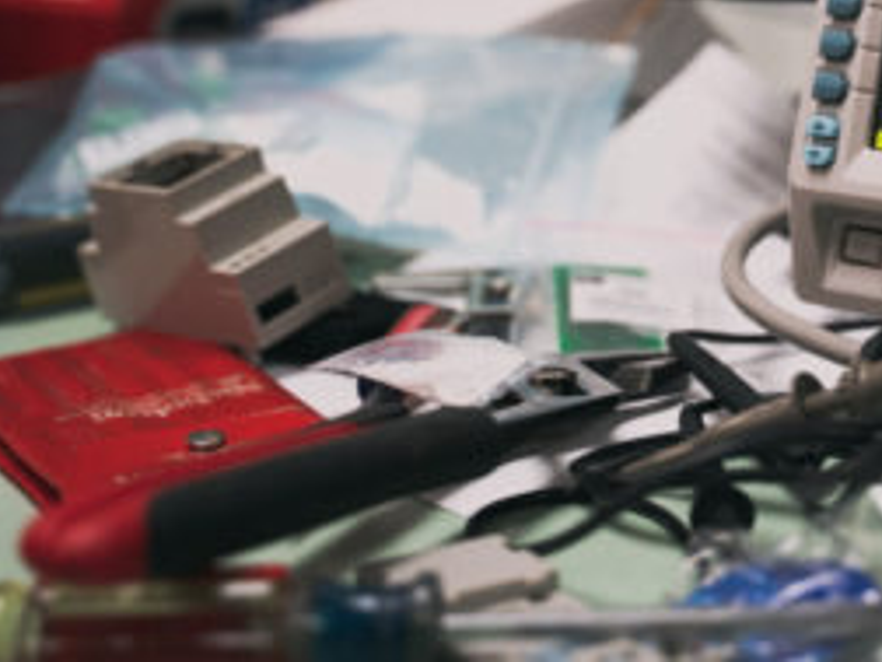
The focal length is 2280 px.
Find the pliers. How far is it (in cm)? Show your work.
Location: (330, 471)
Edges: (29, 562), (680, 366)
Size in the image = sqrt((680 - 29)**2 + (562 - 366)**2) = 680 px
Physical size ~ 15.1 cm
Distance = focal length * physical size / size in the image = 2280 * 15.1 / 680 = 50.6 cm
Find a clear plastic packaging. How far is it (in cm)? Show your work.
Location: (362, 127)
Edges: (68, 127), (607, 134)
Size in the image = sqrt((607 - 68)**2 + (134 - 127)**2) = 539 px
Physical size ~ 18.5 cm
Distance = focal length * physical size / size in the image = 2280 * 18.5 / 539 = 78.3 cm
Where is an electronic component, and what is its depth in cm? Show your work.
Location: (208, 246)
Edges: (96, 215), (348, 288)
Size in the image = sqrt((348 - 96)**2 + (288 - 215)**2) = 262 px
Physical size ~ 7.4 cm
Distance = focal length * physical size / size in the image = 2280 * 7.4 / 262 = 64.4 cm
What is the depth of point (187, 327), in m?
0.643
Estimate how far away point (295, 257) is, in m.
0.645
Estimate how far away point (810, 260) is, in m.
0.589
